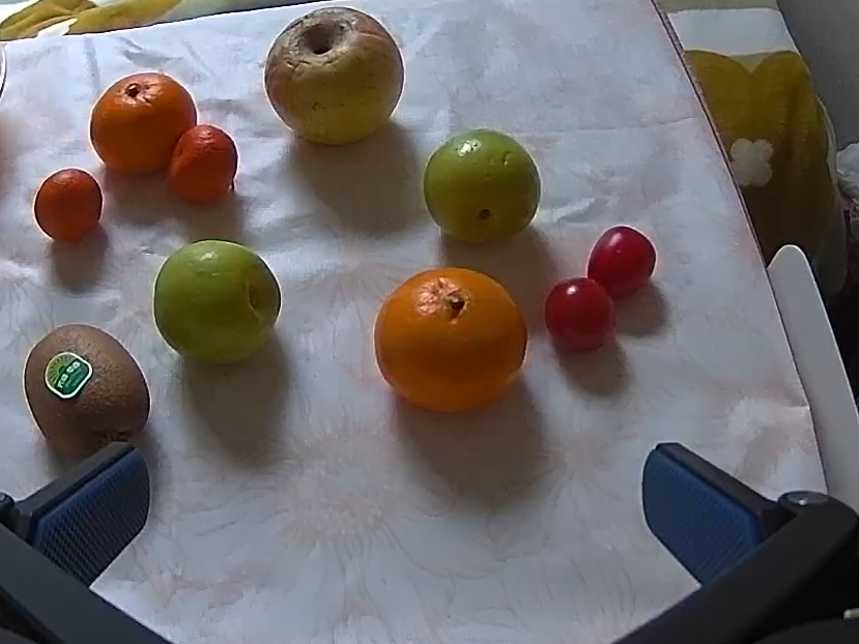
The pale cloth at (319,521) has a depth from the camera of 292 millimeters.
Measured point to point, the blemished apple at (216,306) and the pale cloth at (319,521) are 95 millimeters apart.
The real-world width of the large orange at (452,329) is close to 59 millimeters.
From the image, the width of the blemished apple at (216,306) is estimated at 53 millimeters.
